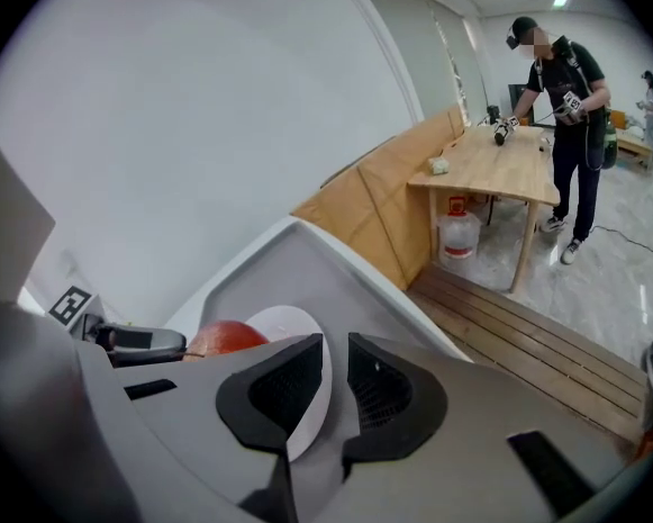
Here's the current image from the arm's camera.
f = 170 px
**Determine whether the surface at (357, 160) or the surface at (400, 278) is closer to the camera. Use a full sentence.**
In the comparison between the surface at (357, 160) and the surface at (400, 278), the closer to the camera is the surface at (357, 160).

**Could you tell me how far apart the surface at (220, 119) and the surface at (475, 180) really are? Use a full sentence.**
distance from the surface at (220, 119) to the surface at (475, 180) is roughly 111.4 cm

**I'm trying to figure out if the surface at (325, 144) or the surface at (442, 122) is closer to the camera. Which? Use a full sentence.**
Of the surface at (325, 144) and the surface at (442, 122), the lower depth value goes to the surface at (325, 144).

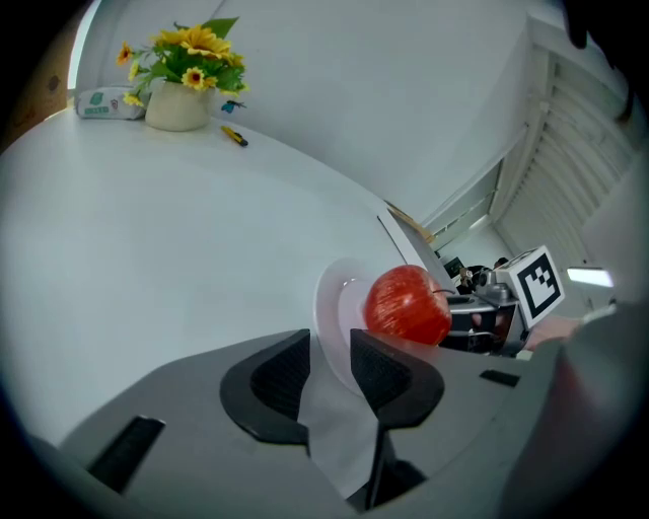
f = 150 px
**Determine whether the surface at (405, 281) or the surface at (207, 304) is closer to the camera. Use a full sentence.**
In the comparison between the surface at (405, 281) and the surface at (207, 304), the closer to the camera is the surface at (207, 304).

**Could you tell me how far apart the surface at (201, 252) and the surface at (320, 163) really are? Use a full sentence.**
distance from the surface at (201, 252) to the surface at (320, 163) is roughly 44.2 cm

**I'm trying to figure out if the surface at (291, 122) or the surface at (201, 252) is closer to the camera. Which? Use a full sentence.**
Of the surface at (291, 122) and the surface at (201, 252), the lower depth value goes to the surface at (201, 252).

